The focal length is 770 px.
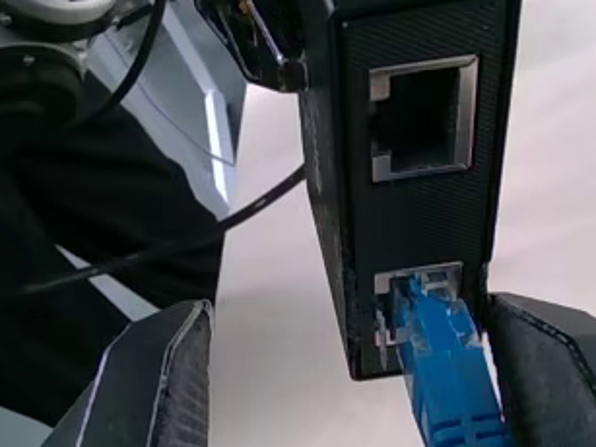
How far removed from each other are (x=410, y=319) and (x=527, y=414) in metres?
0.022

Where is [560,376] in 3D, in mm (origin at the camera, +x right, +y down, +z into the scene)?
(25, 15, 74)

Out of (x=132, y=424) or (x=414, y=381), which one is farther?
(x=414, y=381)

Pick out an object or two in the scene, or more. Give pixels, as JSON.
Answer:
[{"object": "blue Ethernet cable", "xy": [459, 426]}]

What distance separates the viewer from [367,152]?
9.0cm

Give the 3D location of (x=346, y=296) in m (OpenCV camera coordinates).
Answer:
(0.007, 0.010, 0.103)

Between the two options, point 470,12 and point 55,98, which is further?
point 55,98

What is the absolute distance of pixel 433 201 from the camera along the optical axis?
0.095 meters

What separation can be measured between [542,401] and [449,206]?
0.091 ft

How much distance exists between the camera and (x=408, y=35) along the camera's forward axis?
0.083 m

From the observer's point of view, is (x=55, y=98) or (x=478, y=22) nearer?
(x=478, y=22)

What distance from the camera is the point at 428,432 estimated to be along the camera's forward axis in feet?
0.297

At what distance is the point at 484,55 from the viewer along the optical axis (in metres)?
0.086

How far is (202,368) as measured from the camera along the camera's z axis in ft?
0.299

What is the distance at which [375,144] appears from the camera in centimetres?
9.0

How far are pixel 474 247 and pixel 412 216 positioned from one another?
1.0 centimetres

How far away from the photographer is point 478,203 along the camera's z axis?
0.096m

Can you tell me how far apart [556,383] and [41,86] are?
28.3cm
